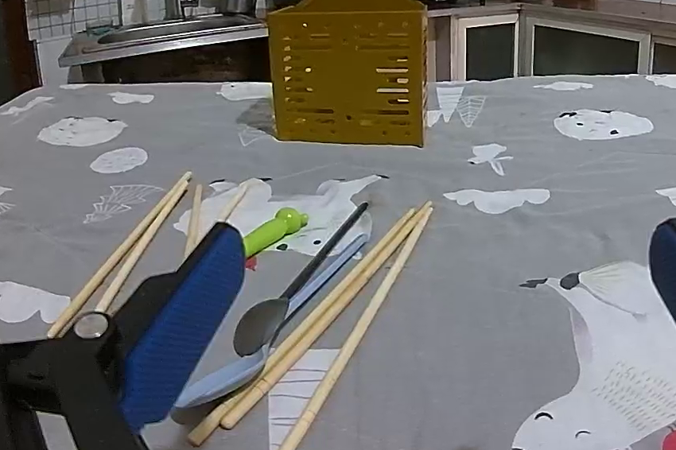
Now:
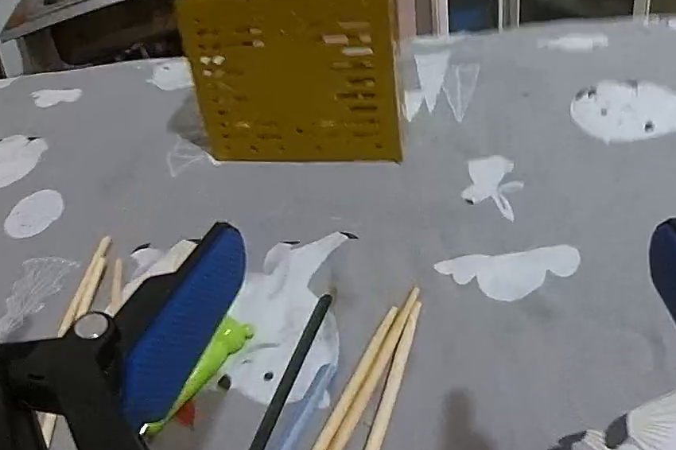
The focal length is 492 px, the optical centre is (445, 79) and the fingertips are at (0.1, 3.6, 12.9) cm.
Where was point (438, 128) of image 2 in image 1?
[452, 130]
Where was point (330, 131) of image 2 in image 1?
[371, 119]
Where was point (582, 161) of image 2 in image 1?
[560, 149]
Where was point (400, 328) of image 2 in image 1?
[415, 221]
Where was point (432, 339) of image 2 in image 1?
[438, 229]
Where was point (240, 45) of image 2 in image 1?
[310, 49]
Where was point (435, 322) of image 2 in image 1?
[441, 220]
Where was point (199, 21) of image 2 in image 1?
[277, 28]
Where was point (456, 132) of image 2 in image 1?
[465, 132]
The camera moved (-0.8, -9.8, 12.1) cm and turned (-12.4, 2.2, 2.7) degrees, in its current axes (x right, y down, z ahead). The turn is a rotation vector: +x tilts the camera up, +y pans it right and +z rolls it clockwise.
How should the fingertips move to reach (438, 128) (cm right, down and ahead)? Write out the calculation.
Match in image 1: (452, 130)
Lens distortion: small
Corrected for the turn = (452, 130) rotated by (12.4, -2.2, -2.7) degrees = (433, 23)
Shift in y = 23 − 128 = -105 px
Pixels from centre = 23 − 79 = -56 px
Depth = (focal length × move down − pixels from centre × move ahead) / shift = (492 × (-9.8) − (-56) × 12.1) / (-105) = (-4821.6 − (-677.6)) / (-105) = -4144 / (-105) = 39.5 cm
Right of the camera = (x − centre x) × depth / focal length = (438 − 445) × 39.5 / 492 = -0.6 cm
Down from the camera = (y − centre y) × depth / focal length = (128 − 79) × 39.5 / 492 = 3.9 cm
Offset = (right, down, depth) − fingertips = (-0.6, 3.9, 39.5) − (0.1, 3.6, 12.9) = (-0.7, 0.3, 26.6) cm
Is that point where the fingertips would close? no
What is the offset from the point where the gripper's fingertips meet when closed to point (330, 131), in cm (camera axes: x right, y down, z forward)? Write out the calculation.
Match in image 1: (371, 119)
Lens distortion: small
Corrected for the turn = (371, 119) rotated by (12.4, -2.2, -2.7) degrees = (351, 16)
Shift in y = 16 − 131 = -115 px
Pixels from centre = 16 − 79 = -63 px
Depth = (focal length × move down − pixels from centre × move ahead) / shift = (492 × (-9.8) − (-63) × 12.1) / (-115) = (-4821.6 − (-762.3)) / (-115) = -4059.3 / (-115) = 35.3 cm
Right of the camera ≈ -8.4 cm
Down from the camera ≈ 3.8 cm
Offset = (right, down, depth) − fingertips = (-8.4, 3.8, 35.3) − (0.1, 3.6, 12.9) = (-8.5, 0.2, 22.4) cm
Is that point where the fingertips would close? no
